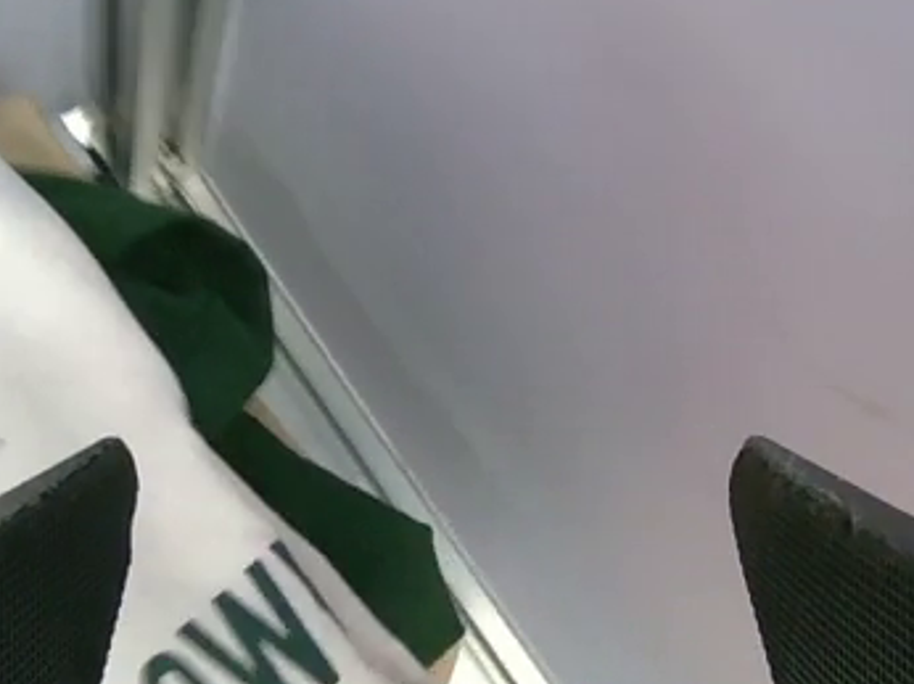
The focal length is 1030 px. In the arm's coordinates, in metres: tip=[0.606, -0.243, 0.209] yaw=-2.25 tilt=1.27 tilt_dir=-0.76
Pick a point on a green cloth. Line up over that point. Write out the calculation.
Green cloth: pixel (141, 244)
Going straight down, the gripper lands at: (332, 586)
Error right in the picture ≈ -0.054 m
Error up in the picture ≈ 0.098 m
Picture right, in the arm's axes = (cos(yaw), sin(yaw)) = (cos(-2.25), sin(-2.25)) = (-0.628, -0.778)
Picture up, in the arm's axes = (-sin(yaw), cos(yaw)) = (0.778, -0.628)
Move = error right × picture right + error up × picture up = -0.054 × (-0.628, -0.778) + 0.098 × (0.778, -0.628) = (0.110, -0.020) m
Goal = tip + move = (0.606, -0.243) + (0.110, -0.020) = (0.716, -0.263) m
Distance to move = √(0.110² + (-0.020)²) = 0.112 m
Lined up before moving (within 0.02 m)? 0.112 ≥ 0.02, so no
